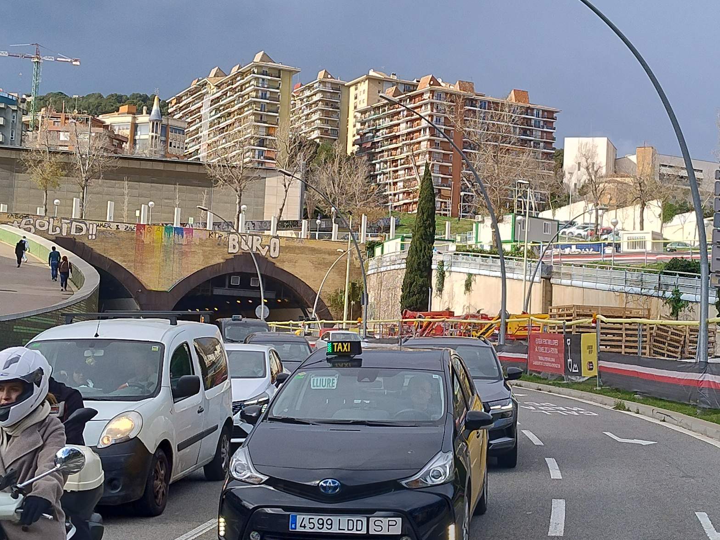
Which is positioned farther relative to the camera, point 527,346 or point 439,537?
point 527,346

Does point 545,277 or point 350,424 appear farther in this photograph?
point 545,277

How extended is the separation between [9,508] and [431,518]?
3.71 meters

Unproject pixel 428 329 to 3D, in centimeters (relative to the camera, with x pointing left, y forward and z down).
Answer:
(-310, 5444, 269)

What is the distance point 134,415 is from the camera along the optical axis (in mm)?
10645

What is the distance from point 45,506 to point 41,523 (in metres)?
0.14

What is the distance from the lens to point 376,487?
26.2 feet

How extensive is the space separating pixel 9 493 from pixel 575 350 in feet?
102

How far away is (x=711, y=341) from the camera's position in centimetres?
4406

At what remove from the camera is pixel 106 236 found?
8053 centimetres

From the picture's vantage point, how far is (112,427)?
10409 mm

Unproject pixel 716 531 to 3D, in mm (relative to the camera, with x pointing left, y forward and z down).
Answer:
(-3000, 10011, 2199)

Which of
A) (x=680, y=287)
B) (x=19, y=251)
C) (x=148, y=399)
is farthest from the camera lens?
(x=19, y=251)

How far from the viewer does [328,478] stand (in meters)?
7.99

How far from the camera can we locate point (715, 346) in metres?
43.9

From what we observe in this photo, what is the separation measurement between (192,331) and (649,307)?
140 feet

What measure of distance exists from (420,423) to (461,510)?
93 cm

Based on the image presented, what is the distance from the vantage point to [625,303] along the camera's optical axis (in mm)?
54832

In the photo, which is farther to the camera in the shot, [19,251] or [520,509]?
[19,251]

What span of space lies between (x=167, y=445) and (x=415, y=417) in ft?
9.89

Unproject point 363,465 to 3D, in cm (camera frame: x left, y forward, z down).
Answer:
(-3, 817, 132)

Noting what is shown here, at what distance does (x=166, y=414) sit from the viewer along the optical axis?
37.0 ft

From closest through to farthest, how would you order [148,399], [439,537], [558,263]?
[439,537] → [148,399] → [558,263]
